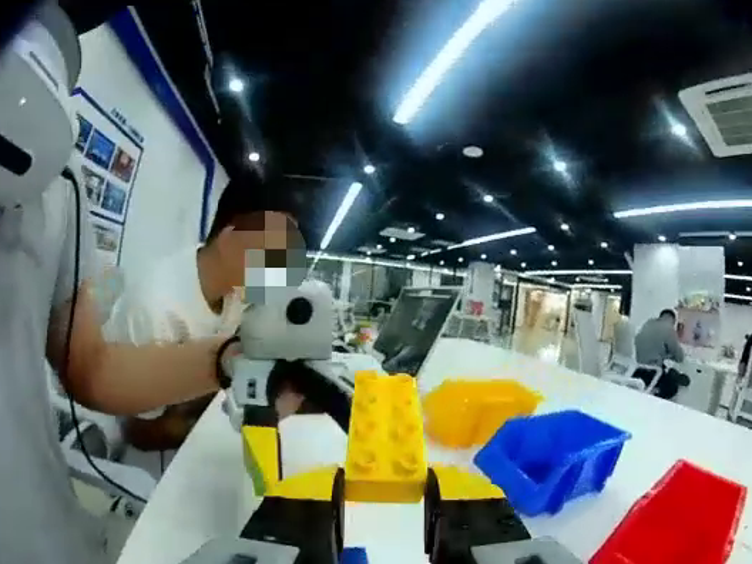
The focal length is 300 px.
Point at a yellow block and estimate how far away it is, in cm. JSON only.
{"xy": [385, 453], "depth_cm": 11.2}
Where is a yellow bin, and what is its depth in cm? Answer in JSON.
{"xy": [467, 409], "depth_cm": 41.2}
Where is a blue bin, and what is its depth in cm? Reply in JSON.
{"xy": [550, 459], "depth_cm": 34.7}
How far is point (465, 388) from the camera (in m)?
0.498
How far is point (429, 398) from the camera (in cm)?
49.9
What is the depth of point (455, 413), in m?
0.419
